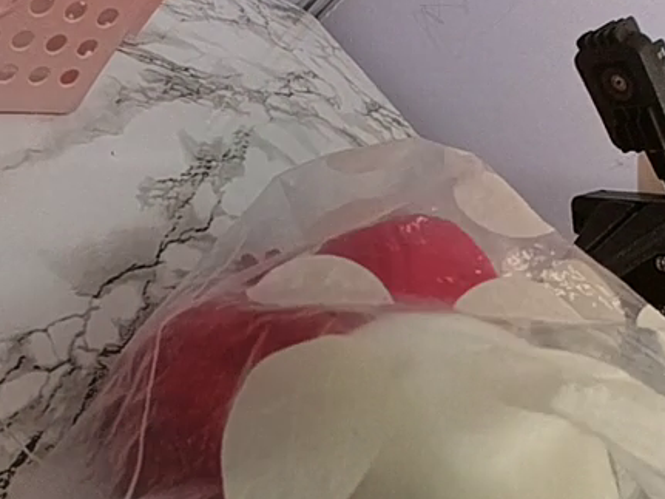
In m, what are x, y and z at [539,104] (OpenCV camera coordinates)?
(0.256, -0.188, 0.605)

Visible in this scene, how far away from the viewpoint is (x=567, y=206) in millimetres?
603

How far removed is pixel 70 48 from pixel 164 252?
0.296ft

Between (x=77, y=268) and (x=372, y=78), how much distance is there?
24.09 inches

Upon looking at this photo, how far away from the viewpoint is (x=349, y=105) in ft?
1.679

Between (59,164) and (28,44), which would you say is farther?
(59,164)

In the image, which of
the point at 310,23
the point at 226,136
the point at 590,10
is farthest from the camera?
the point at 310,23

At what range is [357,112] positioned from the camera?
0.519 m

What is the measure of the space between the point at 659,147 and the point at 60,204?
0.236 metres

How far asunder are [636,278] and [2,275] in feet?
0.762

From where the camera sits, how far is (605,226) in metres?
0.194

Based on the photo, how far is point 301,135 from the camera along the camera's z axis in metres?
0.376

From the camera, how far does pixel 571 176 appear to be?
59.7 centimetres

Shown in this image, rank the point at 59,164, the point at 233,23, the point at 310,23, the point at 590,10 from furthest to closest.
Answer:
the point at 310,23 > the point at 590,10 > the point at 233,23 > the point at 59,164

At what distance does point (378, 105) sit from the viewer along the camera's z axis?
23.57 inches

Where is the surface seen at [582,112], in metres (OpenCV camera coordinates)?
(0.304, -0.177, 0.580)

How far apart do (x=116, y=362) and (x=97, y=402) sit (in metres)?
0.017

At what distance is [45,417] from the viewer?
0.408 ft

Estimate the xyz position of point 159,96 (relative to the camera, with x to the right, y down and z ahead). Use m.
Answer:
(-0.097, -0.086, 0.274)

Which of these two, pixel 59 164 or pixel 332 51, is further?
pixel 332 51

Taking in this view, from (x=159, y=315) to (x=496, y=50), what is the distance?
594 millimetres

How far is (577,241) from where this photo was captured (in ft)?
0.647
